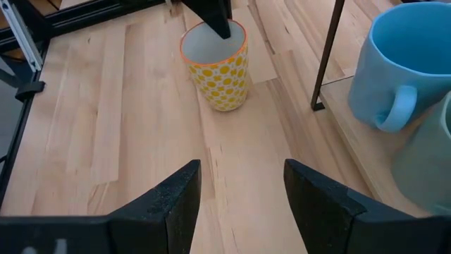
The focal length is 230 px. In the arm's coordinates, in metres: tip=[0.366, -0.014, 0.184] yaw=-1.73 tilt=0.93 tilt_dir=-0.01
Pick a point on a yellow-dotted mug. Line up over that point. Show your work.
Yellow-dotted mug: at (216, 63)
Where the gripper would land: (265, 226)
Offset right in the image ≈ -0.036 m
Offset up in the image ≈ 0.161 m
Image right, in the arm's axes = (cos(yaw), sin(yaw)) = (cos(-1.73), sin(-1.73)) = (-0.159, -0.987)
Image up, in the arm's axes = (-sin(yaw), cos(yaw)) = (0.987, -0.159)
Move = offset right · image right + offset up · image up = -0.036 · (-0.159, -0.987) + 0.161 · (0.987, -0.159) = (0.165, 0.010) m
Goal = tip + move = (0.366, -0.014) + (0.165, 0.010) = (0.531, -0.004) m
Length of the move = √(0.165² + 0.010²) = 0.165 m
Lined up before the move (within 0.02 m)? 0.165 ≥ 0.02, so no
